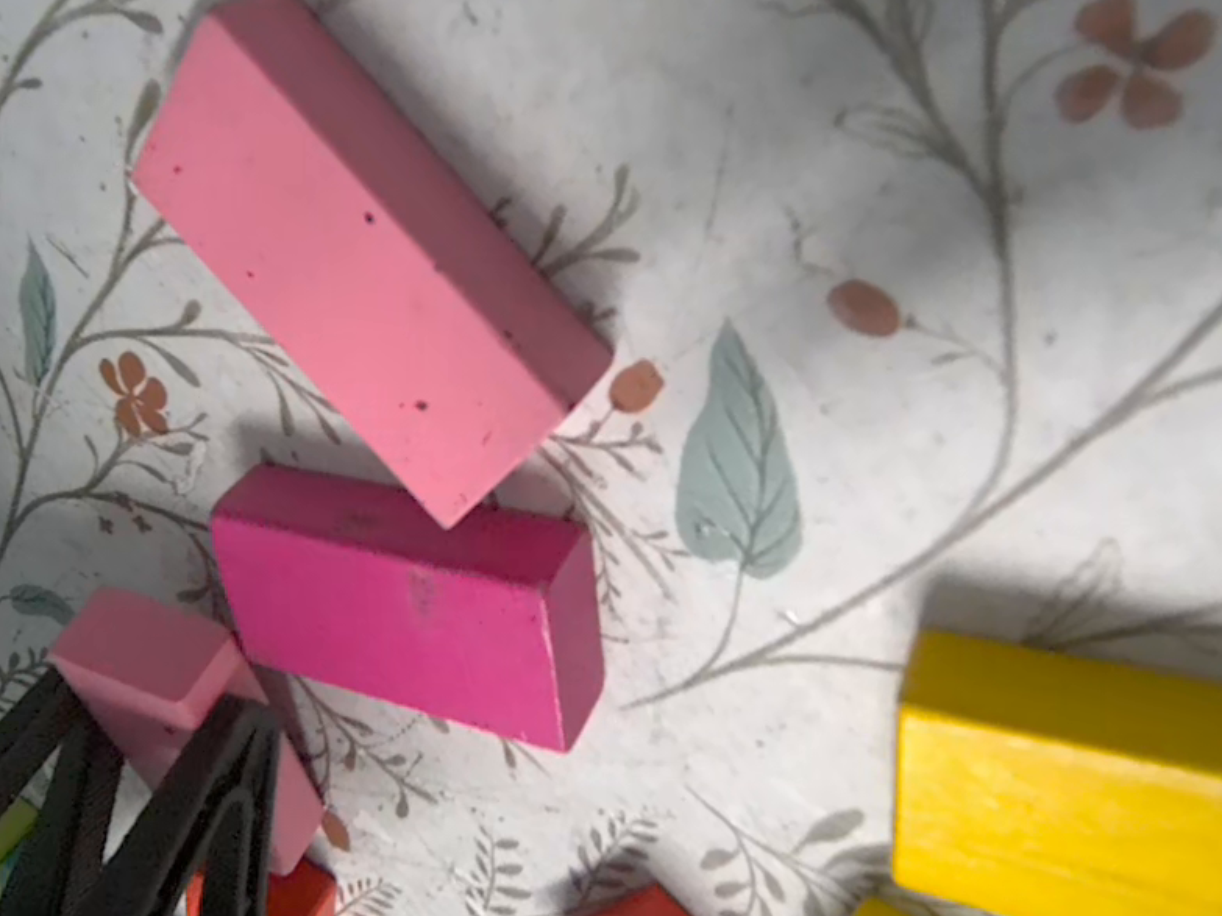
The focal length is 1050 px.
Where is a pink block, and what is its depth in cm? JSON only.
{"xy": [287, 169], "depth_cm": 12.6}
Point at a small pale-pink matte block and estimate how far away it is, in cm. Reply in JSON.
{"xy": [131, 688], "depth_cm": 17.1}
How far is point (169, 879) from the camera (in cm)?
15.9
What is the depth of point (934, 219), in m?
0.109
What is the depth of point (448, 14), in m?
0.124
